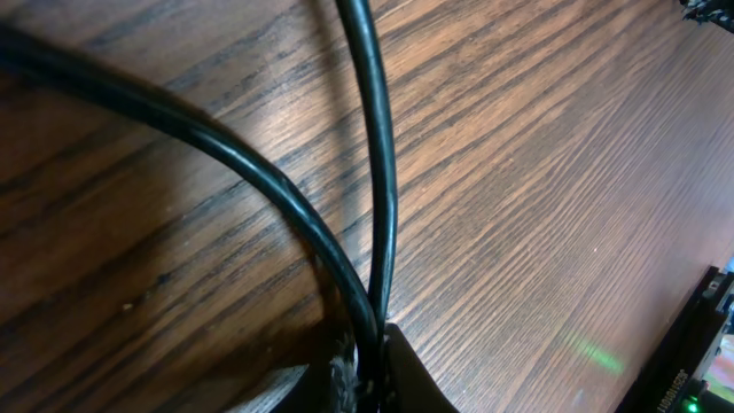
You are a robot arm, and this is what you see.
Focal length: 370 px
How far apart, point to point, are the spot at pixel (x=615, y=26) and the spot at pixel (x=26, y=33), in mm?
160 millimeters
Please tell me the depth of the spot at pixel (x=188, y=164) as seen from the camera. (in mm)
63 millimeters
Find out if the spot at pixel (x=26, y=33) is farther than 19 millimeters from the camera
yes
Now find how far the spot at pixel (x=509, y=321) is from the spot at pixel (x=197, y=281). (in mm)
123 millimeters
